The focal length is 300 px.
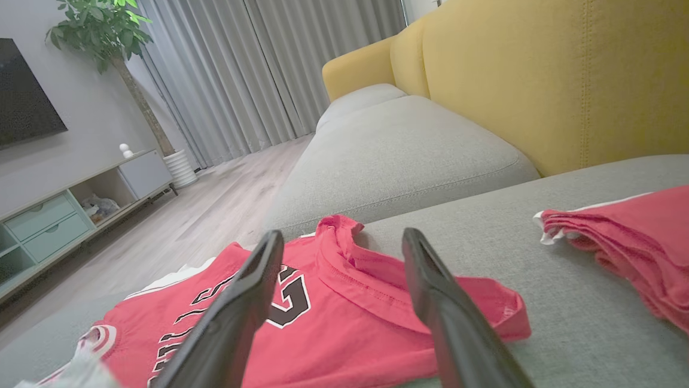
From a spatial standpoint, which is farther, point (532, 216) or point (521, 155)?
point (521, 155)

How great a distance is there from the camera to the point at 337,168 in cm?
68.8

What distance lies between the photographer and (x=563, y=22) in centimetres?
42.9

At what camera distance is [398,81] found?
7.455 ft

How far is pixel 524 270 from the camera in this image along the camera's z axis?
0.750 ft

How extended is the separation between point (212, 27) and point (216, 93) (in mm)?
667

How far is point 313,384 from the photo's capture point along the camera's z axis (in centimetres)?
18.1

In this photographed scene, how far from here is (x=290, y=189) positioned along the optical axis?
27.13 inches

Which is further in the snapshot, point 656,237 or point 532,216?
point 532,216

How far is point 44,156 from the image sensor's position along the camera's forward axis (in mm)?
2071

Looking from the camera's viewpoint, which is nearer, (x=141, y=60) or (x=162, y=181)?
(x=162, y=181)

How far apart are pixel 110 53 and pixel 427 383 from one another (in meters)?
3.69

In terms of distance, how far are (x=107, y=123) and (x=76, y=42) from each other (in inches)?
27.28

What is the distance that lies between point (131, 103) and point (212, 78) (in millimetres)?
879

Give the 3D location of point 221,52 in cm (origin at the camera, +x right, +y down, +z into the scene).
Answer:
(-135.9, -155.4, 332.8)

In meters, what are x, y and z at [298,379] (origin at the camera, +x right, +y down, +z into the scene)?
(-0.031, 0.125, 0.189)

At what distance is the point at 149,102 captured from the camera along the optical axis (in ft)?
10.72

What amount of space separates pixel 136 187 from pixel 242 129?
1.51 metres

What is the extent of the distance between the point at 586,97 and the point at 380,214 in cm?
35.5

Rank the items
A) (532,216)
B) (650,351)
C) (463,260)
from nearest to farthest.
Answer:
(650,351)
(463,260)
(532,216)

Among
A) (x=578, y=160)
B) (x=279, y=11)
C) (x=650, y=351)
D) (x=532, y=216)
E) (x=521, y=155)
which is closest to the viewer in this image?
(x=650, y=351)

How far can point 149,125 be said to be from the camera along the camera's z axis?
9.660ft

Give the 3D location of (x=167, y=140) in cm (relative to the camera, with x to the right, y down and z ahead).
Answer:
(-183.3, -55.4, 305.4)
